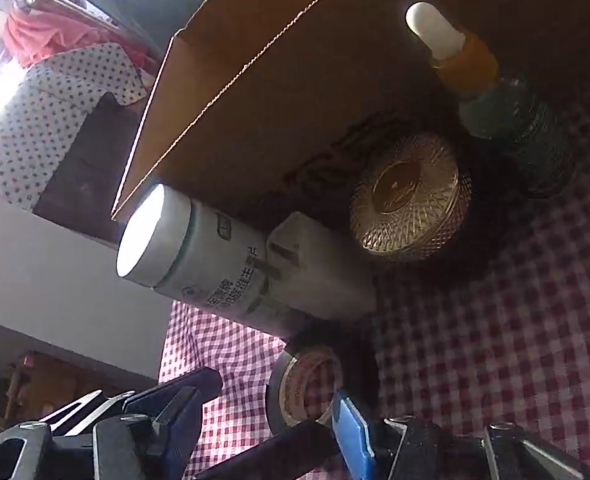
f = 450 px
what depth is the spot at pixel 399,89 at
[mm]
176
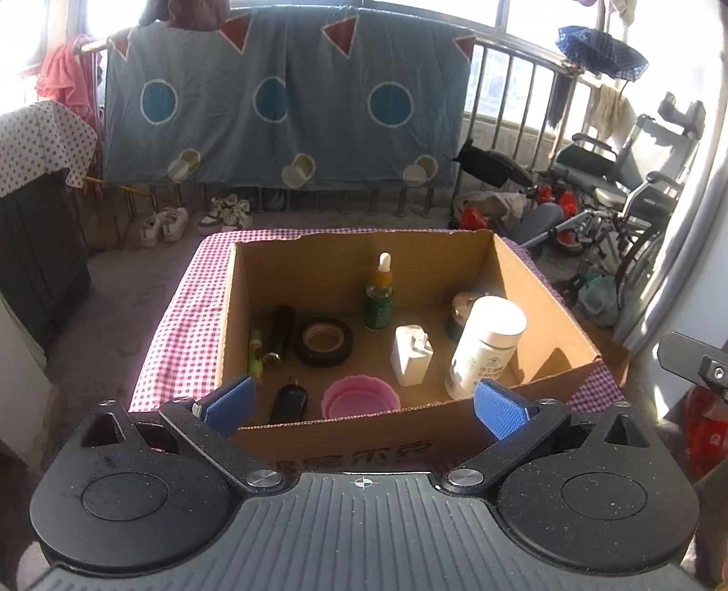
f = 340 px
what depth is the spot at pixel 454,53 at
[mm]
1156
